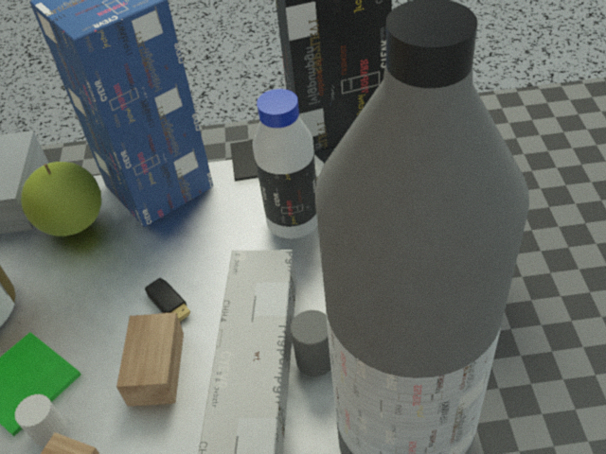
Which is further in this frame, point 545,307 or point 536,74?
point 536,74

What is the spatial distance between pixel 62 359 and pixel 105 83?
0.206m

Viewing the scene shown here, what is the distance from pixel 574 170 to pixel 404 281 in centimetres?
41.3

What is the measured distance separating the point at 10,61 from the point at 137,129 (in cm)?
180.8

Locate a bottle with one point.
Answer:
[285,165]

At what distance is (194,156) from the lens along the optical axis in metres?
0.594

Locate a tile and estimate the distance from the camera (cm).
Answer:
(21, 379), 50.4 cm

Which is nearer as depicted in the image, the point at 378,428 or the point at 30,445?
the point at 378,428

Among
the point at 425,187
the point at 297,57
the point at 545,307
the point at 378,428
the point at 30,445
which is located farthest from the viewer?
the point at 297,57

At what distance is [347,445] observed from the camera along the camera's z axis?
41.3 centimetres

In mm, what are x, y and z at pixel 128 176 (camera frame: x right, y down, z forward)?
(-141, -41, 559)

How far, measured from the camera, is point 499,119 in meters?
0.665

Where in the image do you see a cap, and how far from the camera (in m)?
[40, 419], 0.452 m

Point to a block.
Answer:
[151,359]

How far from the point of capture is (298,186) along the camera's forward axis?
1.765 ft

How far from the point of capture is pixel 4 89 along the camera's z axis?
202.1cm

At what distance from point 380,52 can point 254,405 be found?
12.75 inches

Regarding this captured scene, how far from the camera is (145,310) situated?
54.2 centimetres

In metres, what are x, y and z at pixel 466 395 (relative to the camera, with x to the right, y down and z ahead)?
(0.081, 0.084, 0.337)

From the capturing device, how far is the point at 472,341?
0.979 ft

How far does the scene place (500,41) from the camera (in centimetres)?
199.6
